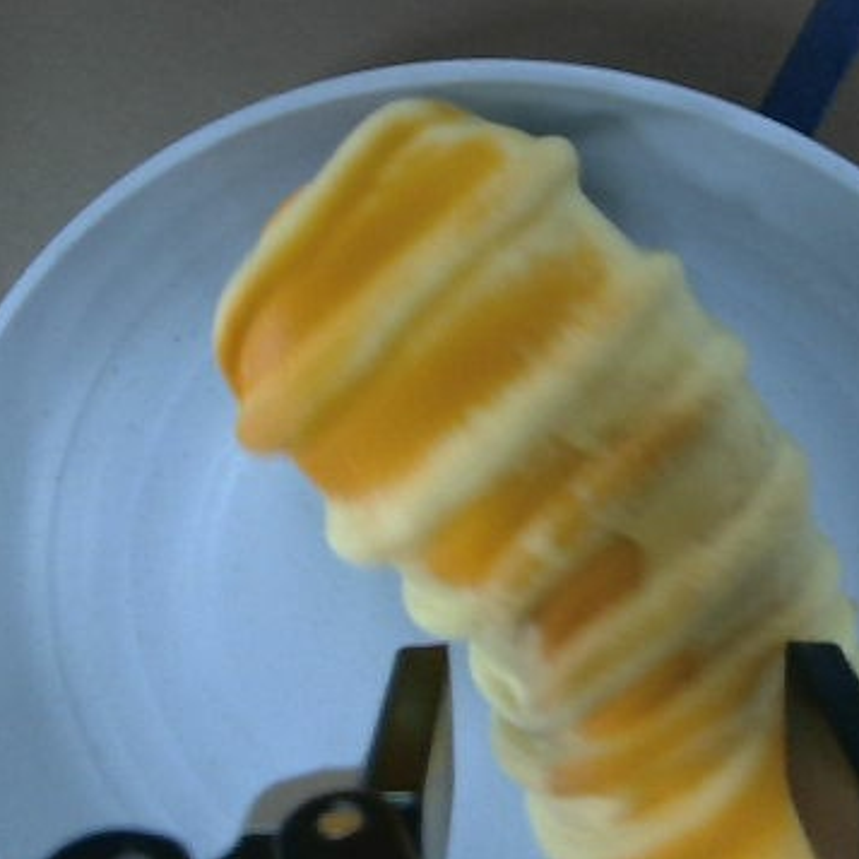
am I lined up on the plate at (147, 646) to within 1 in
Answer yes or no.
no
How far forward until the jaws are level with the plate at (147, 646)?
~4.4 cm
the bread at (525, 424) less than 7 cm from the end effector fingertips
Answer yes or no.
yes
